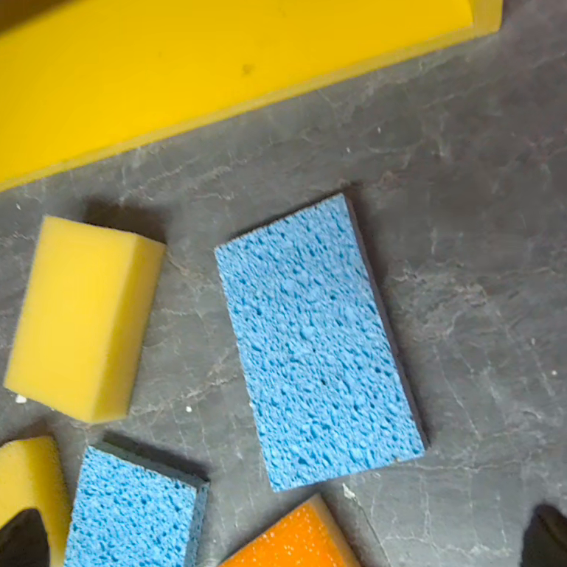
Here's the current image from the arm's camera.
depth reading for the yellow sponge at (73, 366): 274 mm
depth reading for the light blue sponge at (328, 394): 236 mm
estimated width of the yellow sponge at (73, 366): 74 mm
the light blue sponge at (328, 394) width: 75 mm
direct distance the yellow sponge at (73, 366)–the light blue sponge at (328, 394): 142 mm
